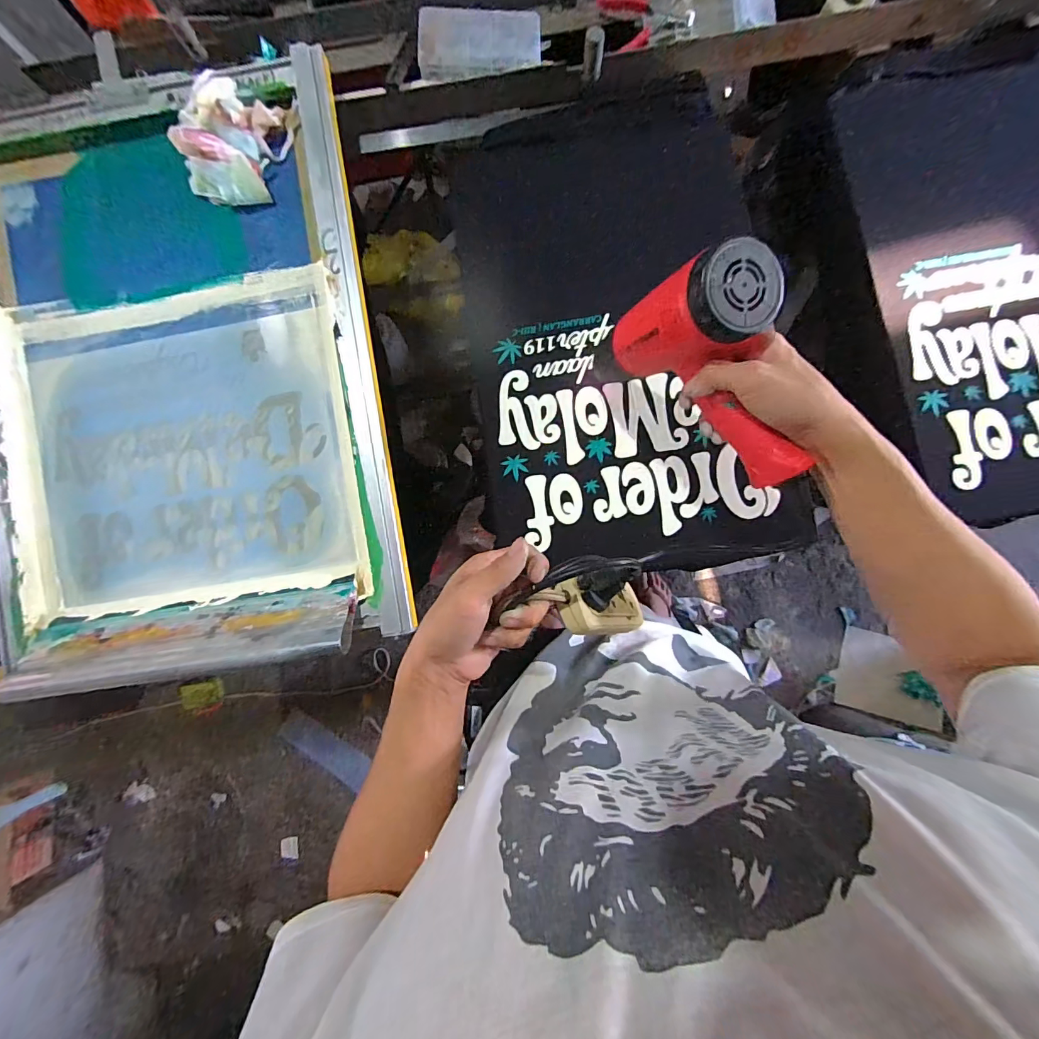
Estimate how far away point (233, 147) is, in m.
0.546
